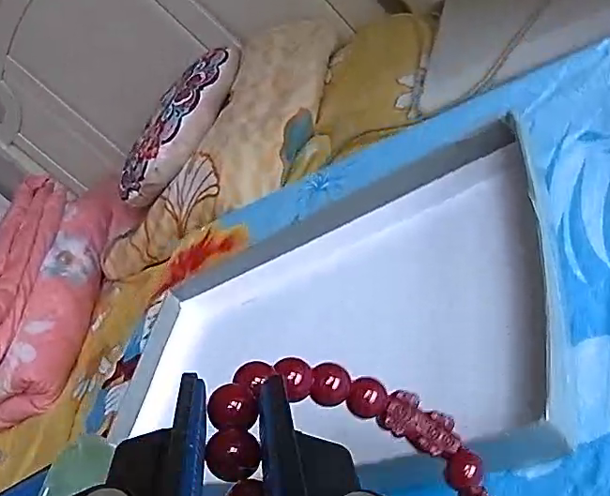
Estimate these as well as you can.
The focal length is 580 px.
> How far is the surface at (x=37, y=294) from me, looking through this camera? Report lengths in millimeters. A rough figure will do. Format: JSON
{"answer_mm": 1126}
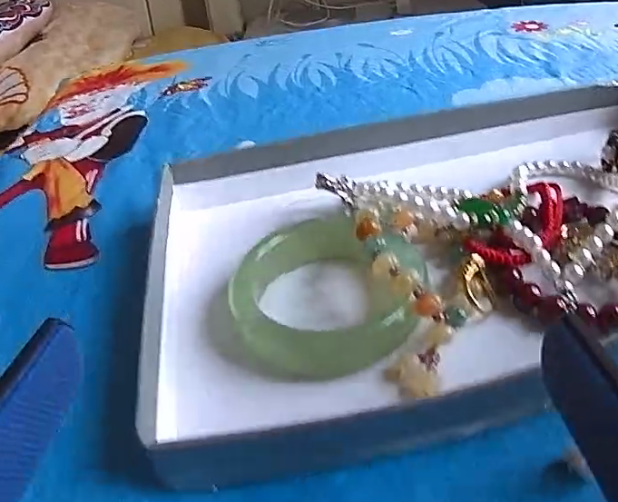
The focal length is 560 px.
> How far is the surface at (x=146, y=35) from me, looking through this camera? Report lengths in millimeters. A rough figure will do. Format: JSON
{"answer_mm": 1160}
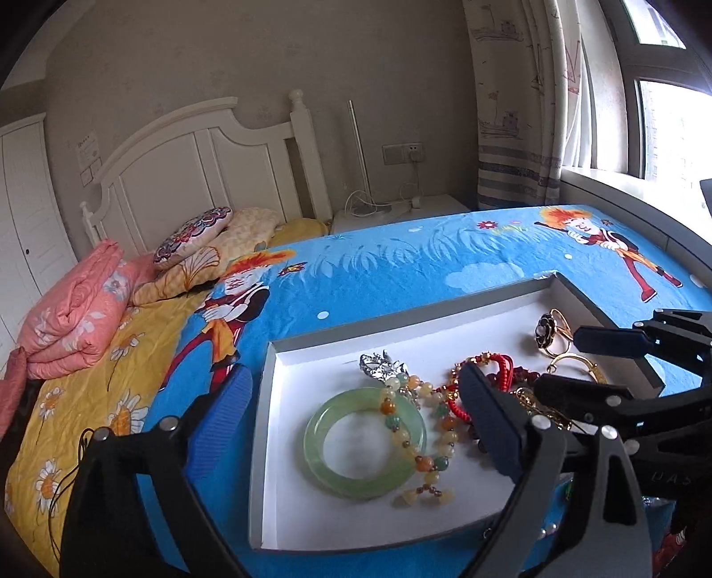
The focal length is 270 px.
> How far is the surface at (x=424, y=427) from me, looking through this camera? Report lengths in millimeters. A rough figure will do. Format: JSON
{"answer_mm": 153}
